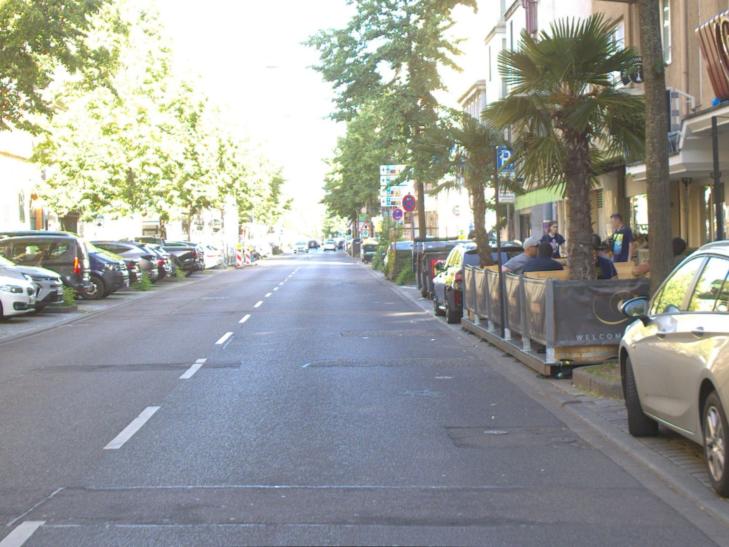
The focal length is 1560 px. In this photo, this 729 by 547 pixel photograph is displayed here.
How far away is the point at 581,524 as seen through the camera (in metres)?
8.44

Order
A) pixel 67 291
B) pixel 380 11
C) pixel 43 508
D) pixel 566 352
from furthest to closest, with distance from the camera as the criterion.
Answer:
pixel 380 11, pixel 67 291, pixel 566 352, pixel 43 508

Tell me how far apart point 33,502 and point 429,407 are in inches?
225

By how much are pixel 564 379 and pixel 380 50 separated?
1477 inches

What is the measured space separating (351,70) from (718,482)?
42.6m

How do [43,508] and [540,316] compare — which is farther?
[540,316]

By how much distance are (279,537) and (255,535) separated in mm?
132

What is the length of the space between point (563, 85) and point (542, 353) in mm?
3014

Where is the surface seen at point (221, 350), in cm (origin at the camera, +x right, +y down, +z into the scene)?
(-195, 103, 2120)

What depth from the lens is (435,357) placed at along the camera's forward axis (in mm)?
19442

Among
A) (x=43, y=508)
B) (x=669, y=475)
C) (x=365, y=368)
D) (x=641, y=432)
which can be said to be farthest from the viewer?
(x=365, y=368)

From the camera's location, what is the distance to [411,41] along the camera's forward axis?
163 ft

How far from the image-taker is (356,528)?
26.7 feet

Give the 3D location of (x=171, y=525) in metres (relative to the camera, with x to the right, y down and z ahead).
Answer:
(-1.03, 1.33, 8.28)

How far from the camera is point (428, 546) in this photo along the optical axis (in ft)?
25.3

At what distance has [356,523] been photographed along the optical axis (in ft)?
27.6

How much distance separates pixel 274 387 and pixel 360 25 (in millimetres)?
37964

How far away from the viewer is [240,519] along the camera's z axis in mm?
8460

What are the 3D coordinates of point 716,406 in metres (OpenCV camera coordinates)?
(2.10, 0.78, 9.32)

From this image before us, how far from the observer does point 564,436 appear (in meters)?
12.1

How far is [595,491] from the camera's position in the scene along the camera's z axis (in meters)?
9.46

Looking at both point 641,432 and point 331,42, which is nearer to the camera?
point 641,432

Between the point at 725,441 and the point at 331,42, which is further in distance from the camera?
the point at 331,42
